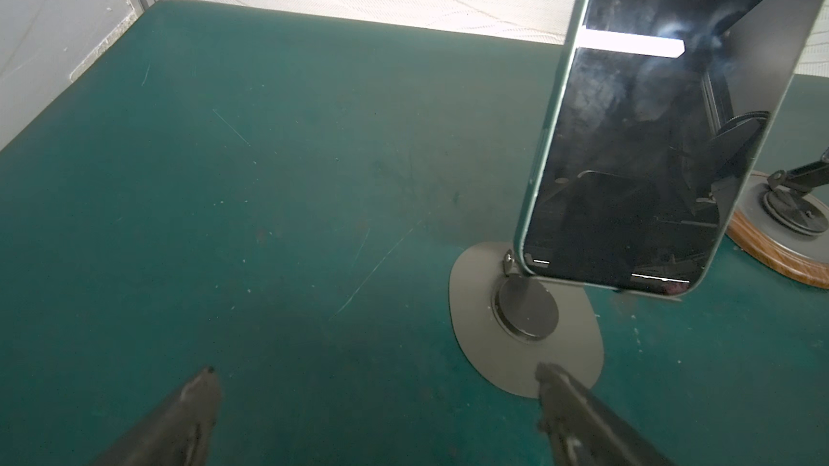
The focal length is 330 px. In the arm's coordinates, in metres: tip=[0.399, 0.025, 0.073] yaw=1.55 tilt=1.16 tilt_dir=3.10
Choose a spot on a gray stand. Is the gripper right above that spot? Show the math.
Gray stand: at (513, 332)
Spot straight below the gripper: (365, 428)
Offset right in the picture ≈ 0.078 m
Offset up in the picture ≈ 0.040 m
Picture right, in the arm's axes = (cos(yaw), sin(yaw)) = (cos(1.55), sin(1.55)) = (0.021, 1.000)
Picture up, in the arm's axes = (-sin(yaw), cos(yaw)) = (-1.000, 0.021)
Move = offset right × picture right + offset up × picture up = 0.078 × (0.021, 1.000) + 0.040 × (-1.000, 0.021) = (-0.038, 0.079) m
New position = tip + move = (0.399, 0.025) + (-0.038, 0.079) = (0.361, 0.104) m
Length of the move = √((-0.038)² + 0.079²) = 0.088 m
Lined up (within 0.02 m)? 0.088 ≥ 0.02, so no
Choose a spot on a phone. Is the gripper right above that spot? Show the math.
Phone: at (699, 3)
Spot straight below the gripper: (365, 428)
Offset right in the picture ≈ 0.095 m
Offset up in the picture ≈ 0.085 m
Picture right, in the arm's axes = (cos(yaw), sin(yaw)) = (cos(1.55), sin(1.55)) = (0.021, 1.000)
Picture up, in the arm's axes = (-sin(yaw), cos(yaw)) = (-1.000, 0.021)
Move = offset right × picture right + offset up × picture up = 0.095 × (0.021, 1.000) + 0.085 × (-1.000, 0.021) = (-0.083, 0.097) m
New position = tip + move = (0.399, 0.025) + (-0.083, 0.097) = (0.316, 0.122) m
Length of the move = √((-0.083)² + 0.097²) = 0.128 m
Lined up (within 0.02 m)? 0.128 ≥ 0.02, so no
